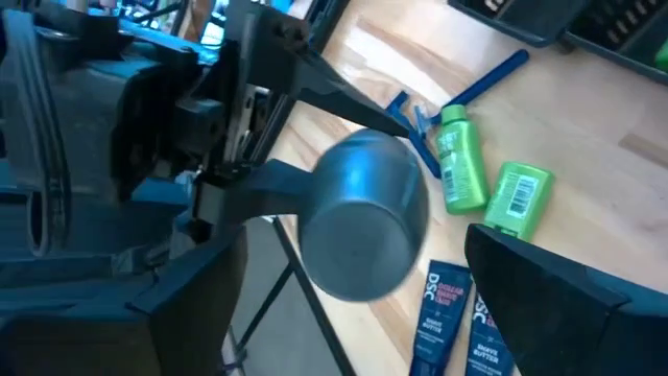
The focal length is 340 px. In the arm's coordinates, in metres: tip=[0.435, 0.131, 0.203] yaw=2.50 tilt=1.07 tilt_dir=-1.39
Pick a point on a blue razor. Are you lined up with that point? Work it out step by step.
Blue razor: pixel (495, 77)
Going straight down, the gripper lands at: (593, 267)
Offset right in the picture ≈ -0.043 m
Offset up in the picture ≈ 0.168 m
Picture right, in the arm's axes = (cos(yaw), sin(yaw)) = (cos(2.50), sin(2.50)) = (-0.801, 0.598)
Picture up, in the arm's axes = (-sin(yaw), cos(yaw)) = (-0.598, -0.801)
Move = offset right · picture right + offset up · picture up = -0.043 · (-0.801, 0.598) + 0.168 · (-0.598, -0.801) = (-0.066, -0.160) m
Target = tip + move = (0.435, 0.131) + (-0.066, -0.160) = (0.369, -0.029) m
Distance to move = √((-0.066)² + (-0.160)²) = 0.173 m
Lined up (within 0.02 m)? 0.173 ≥ 0.02, so no
